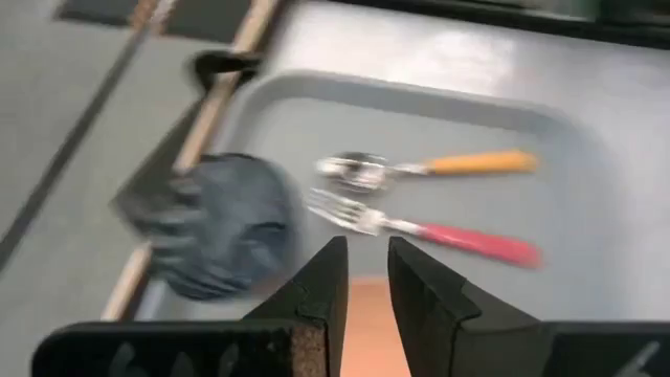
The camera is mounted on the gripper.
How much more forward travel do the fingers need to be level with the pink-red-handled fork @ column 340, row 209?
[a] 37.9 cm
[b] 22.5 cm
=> b
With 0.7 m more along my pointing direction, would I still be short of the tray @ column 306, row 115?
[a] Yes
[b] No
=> b
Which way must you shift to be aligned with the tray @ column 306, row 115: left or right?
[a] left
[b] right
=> a
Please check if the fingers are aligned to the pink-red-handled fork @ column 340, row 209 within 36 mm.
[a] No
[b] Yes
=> a
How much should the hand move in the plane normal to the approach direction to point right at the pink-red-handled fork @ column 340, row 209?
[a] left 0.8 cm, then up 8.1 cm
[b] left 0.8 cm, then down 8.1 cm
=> b
